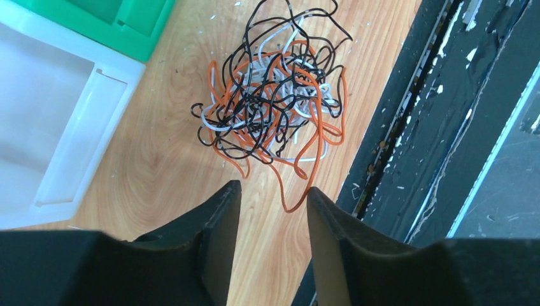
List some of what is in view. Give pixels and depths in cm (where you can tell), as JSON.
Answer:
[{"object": "cables", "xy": [274, 95]}, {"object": "black rail", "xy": [433, 127], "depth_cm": 27.8}]

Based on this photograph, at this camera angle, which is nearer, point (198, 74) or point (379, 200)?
point (198, 74)

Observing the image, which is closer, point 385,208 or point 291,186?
point 291,186

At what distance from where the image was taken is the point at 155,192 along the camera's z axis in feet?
0.756

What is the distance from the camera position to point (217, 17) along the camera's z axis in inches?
8.03

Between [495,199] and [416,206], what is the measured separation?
109 mm

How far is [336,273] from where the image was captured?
0.228 feet

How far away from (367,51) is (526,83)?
7.39 inches

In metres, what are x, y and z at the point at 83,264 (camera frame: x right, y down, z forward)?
(-0.023, 0.013, 0.032)

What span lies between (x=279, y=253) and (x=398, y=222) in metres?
0.135

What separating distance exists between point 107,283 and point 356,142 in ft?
0.817

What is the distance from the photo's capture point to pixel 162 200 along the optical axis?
23.4 centimetres

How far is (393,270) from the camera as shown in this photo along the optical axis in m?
0.045

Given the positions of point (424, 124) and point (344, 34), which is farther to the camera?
point (424, 124)

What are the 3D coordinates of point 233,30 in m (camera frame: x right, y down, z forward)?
(-0.032, -0.096, 0.209)

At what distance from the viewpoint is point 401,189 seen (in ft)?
0.953

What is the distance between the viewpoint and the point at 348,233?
8.4 cm

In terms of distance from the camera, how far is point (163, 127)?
0.713ft
